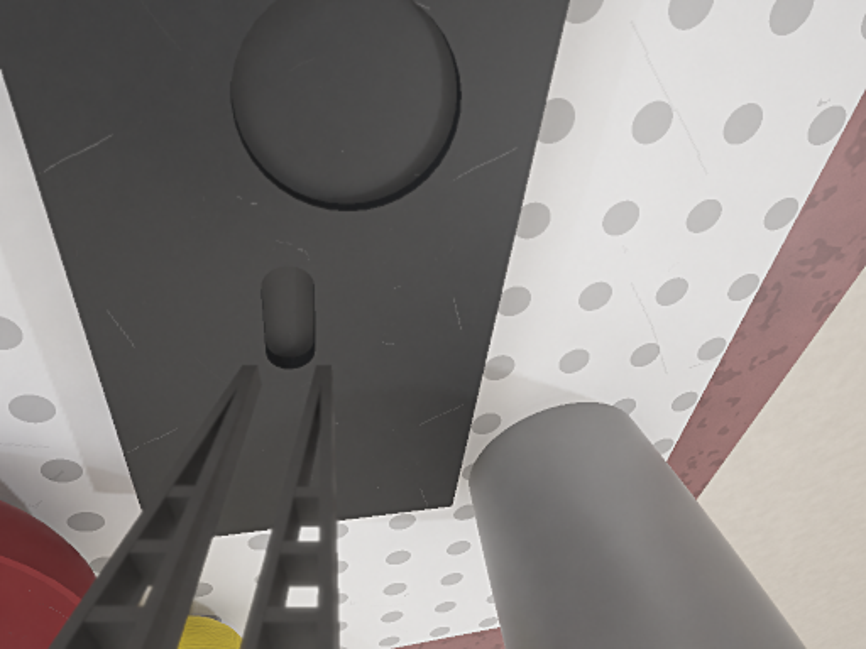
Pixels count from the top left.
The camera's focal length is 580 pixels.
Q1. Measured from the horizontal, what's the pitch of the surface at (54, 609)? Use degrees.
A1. 36

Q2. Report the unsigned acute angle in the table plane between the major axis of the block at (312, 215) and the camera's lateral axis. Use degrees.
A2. 83

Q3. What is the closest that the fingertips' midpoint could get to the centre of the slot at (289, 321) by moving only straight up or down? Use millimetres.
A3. 28

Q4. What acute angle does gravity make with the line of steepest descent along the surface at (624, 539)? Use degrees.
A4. 3

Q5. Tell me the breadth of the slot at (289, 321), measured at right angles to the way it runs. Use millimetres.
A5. 13

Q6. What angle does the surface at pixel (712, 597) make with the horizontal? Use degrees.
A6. 87

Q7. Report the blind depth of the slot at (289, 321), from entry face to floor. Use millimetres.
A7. 5

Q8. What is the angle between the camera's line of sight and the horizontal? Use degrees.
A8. 49

